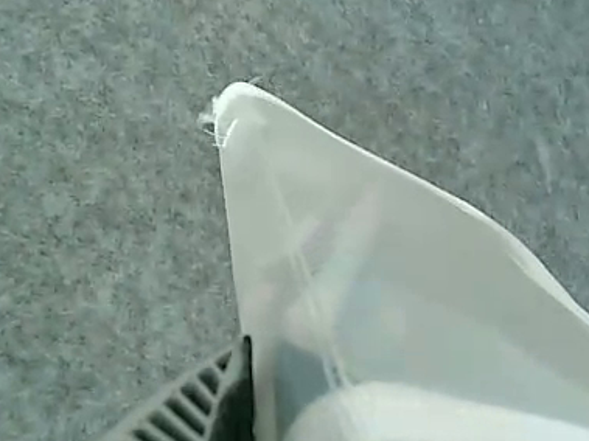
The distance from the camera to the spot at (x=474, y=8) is 35 cm.
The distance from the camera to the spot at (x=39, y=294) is 25 cm.
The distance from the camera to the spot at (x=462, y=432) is 10 cm.
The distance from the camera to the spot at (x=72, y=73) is 27 cm.
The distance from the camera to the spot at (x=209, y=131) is 28 cm.
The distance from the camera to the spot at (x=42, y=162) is 26 cm.
